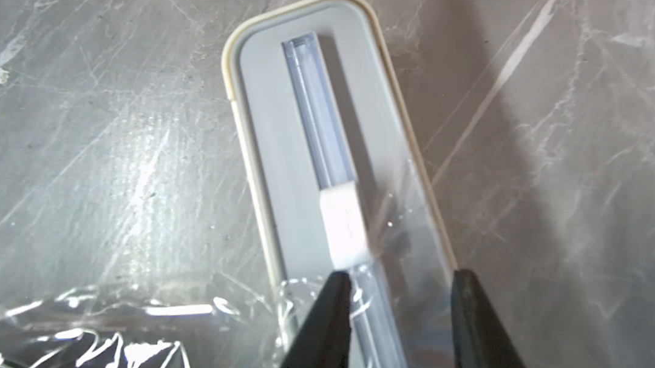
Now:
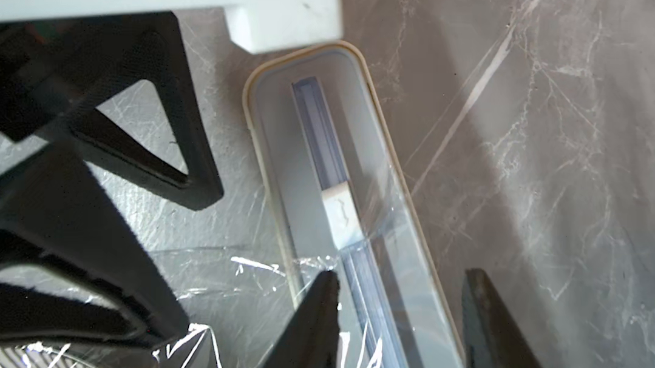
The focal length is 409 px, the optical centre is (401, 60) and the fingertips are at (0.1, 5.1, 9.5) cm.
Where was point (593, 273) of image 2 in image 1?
out of view
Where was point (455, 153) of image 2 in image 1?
[485, 136]
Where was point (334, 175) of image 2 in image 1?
[335, 171]
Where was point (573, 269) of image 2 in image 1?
[630, 281]
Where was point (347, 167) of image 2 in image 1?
[352, 160]
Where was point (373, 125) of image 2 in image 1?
[384, 98]
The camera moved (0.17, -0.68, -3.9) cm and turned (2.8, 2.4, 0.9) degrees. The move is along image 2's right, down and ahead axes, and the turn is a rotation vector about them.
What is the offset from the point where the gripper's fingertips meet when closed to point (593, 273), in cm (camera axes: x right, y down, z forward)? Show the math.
Same point in image 1: out of view, so can't triangulate
Estimated depth ~ 20.6 cm
Right of the camera ~ 9.7 cm
Down from the camera ~ 10.0 cm
Offset = (right, down, depth) - fingertips = (9.7, 10.0, 20.6) - (0.1, 5.1, 9.5) = (9.6, 4.9, 11.1) cm
Is that point where the fingertips would close? no
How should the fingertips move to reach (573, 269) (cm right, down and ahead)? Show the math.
Same point in image 1: (630, 281)
Lens distortion: small
With the camera's turn undone = (630, 281) rotated by (-2.8, -2.4, -0.9) degrees = (618, 299)
Disparity in x = 618 - 573 = 45 px
Pixels from centre = 618 - 401 = 217 px
Depth = (focal length * move right - pixels from centre * move ahead) / disparity = (409 * 0.17 - 217 * (-3.9)) / 45 = (69.53 - (-846.3)) / 45 = 915.83 / 45 = 20.4 cm
Right of the camera ~ 8.7 cm
Down from the camera ~ 9.8 cm
Offset = (right, down, depth) - fingertips = (8.7, 9.8, 20.4) - (0.1, 5.1, 9.5) = (8.6, 4.7, 10.9) cm
Is that point where the fingertips would close? no
